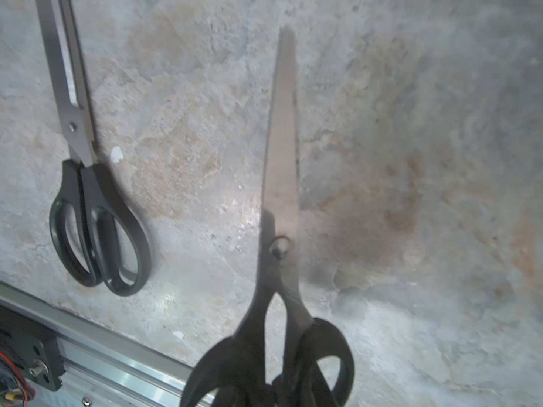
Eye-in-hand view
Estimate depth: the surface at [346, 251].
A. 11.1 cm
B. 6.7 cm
A. 11.1 cm

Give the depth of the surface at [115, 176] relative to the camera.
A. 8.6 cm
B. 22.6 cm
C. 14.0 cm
C. 14.0 cm

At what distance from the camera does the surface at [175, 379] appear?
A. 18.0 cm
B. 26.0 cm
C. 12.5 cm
A. 18.0 cm

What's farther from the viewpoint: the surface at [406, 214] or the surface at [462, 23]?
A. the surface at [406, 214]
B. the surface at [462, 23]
A. the surface at [406, 214]

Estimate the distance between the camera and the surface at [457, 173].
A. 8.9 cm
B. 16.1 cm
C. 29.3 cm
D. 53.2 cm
A. 8.9 cm

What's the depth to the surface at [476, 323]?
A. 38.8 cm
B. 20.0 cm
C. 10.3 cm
C. 10.3 cm

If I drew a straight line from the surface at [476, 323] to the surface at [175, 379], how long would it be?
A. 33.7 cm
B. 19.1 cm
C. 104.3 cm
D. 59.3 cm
B. 19.1 cm

